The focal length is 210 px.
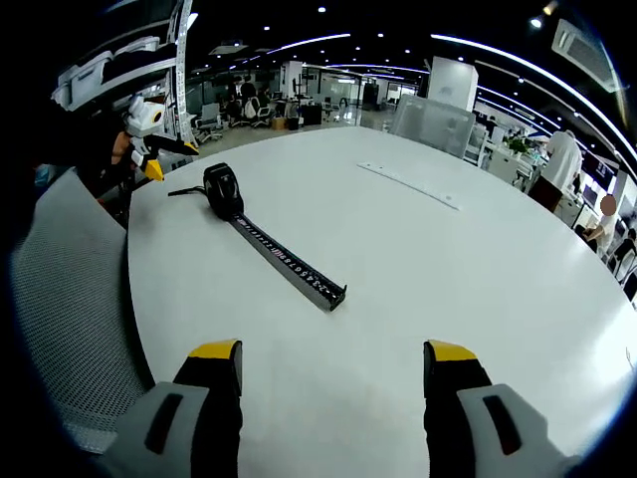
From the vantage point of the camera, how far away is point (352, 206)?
15.13 inches

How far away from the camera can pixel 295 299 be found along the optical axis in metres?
0.230

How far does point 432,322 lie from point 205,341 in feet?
0.823

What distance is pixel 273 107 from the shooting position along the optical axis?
4.305 m

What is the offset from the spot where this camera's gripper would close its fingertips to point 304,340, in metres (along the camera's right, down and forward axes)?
(-0.026, 0.033, 0.068)

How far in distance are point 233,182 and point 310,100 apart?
536.8 centimetres

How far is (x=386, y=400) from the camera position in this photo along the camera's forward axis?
0.147 metres

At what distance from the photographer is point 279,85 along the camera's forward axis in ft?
15.922

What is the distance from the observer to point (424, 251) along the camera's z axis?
0.991 feet

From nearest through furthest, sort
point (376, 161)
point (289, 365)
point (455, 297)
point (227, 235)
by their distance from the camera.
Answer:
point (289, 365), point (455, 297), point (227, 235), point (376, 161)

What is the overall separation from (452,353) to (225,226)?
342 millimetres

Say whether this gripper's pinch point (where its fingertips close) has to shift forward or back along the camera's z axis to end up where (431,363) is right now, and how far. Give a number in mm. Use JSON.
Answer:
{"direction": "back", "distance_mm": 48}

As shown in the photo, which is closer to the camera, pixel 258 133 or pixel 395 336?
pixel 395 336

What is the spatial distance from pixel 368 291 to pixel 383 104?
6986 mm

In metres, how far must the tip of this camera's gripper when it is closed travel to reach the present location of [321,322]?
0.087

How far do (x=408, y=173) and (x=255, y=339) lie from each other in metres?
0.562

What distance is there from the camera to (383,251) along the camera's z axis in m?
0.298

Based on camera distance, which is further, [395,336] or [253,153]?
[253,153]

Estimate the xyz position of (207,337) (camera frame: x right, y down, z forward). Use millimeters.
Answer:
(-124, 97, 182)

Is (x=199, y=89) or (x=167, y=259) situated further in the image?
(x=199, y=89)

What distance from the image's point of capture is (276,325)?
0.666 feet

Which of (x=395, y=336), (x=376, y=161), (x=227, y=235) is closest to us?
(x=395, y=336)

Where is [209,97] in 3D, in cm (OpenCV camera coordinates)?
(-313.5, -397.3, 401.5)

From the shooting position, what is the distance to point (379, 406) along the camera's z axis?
0.143 meters

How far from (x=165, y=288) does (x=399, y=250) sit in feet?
1.106

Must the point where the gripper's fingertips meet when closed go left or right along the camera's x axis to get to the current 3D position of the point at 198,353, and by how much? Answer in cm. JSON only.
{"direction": "left", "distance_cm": 6.5}

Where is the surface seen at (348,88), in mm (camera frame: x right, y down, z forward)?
(697, -4762, 5132)
